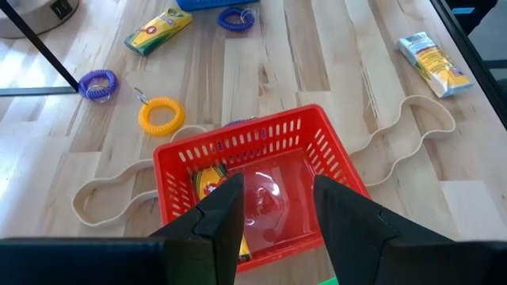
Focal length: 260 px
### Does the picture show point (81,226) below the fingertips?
Yes.

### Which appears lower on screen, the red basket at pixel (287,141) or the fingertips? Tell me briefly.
The fingertips are lower in the 2D image.

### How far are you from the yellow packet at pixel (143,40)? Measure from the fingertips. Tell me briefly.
About 32.7 cm from the yellow packet at pixel (143,40).

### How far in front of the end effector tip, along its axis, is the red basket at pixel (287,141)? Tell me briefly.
14.8 cm from the fingertips.

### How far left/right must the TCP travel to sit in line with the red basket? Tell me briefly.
2.2 cm right, roughly.

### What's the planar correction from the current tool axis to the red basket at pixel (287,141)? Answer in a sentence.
The sideways and vertical offset from the gripper's axis to the red basket at pixel (287,141) is 2.2 cm right and 3.0 cm down.

